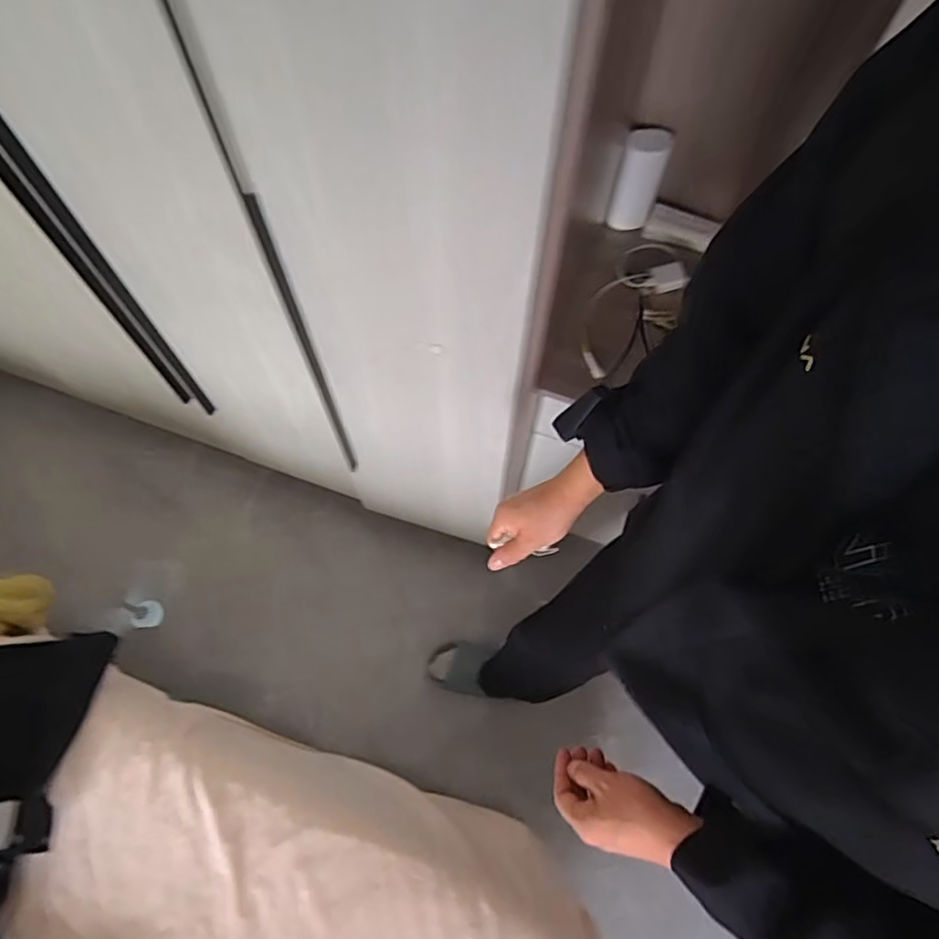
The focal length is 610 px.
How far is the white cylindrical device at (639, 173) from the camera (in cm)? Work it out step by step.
Edge pixels: (654, 126), (625, 232)
Real size ≈ 20.1 cm
Size in the image = √((654 - 625)² + (232 - 126)²) = 110 px
Distance = focal length × real size / size in the image = 610 × 20.1 / 110 = 111.5 cm
